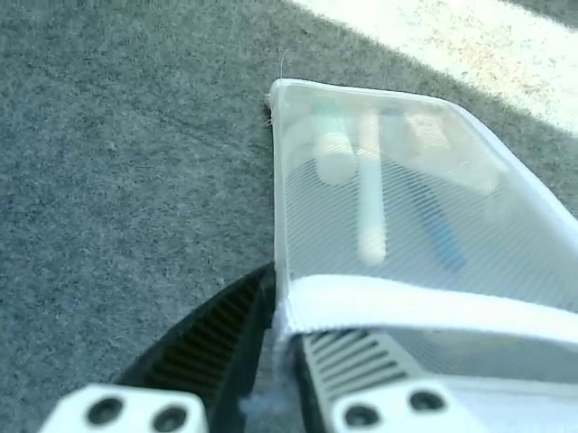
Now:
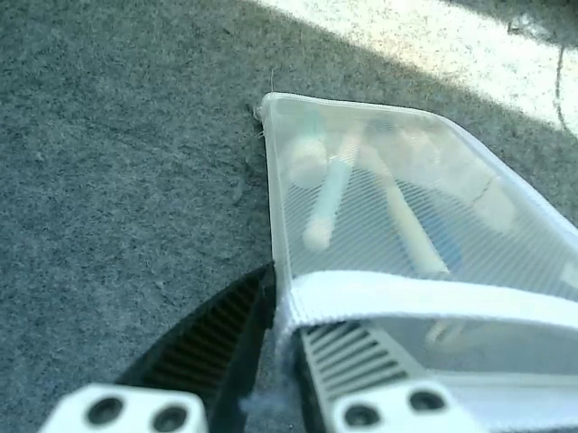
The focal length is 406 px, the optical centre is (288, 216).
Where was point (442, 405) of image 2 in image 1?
on the gripper
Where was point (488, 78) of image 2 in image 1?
[571, 94]
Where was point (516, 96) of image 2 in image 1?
out of view
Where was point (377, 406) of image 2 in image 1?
on the gripper
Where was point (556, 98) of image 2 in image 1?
out of view
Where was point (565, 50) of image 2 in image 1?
out of view
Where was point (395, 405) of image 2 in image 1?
on the gripper
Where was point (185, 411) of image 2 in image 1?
on the gripper
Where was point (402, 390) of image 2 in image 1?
on the gripper
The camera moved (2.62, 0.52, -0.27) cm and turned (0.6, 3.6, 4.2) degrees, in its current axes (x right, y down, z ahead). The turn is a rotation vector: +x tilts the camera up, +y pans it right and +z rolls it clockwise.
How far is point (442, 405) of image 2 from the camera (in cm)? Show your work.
In image 1: it moves with the camera, so can't triangulate
Depth ≈ 7.3 cm
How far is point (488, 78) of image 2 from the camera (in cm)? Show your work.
In image 1: (571, 94)
Lens distortion: small
With the camera's turn undone = (571, 94) rotated by (-0.6, -3.6, -4.2) degrees = (525, 85)
Disparity in x = 525 - 488 = 37 px
Pixels from centre = 525 - 288 = 237 px
Depth = (focal length * move right - pixels from centre * move ahead) / disparity = (406 * 2.62 - 237 * (-0.27)) / 37 = (1063.72 - (-63.99)) / 37 = 1127.71 / 37 = 30.5 cm
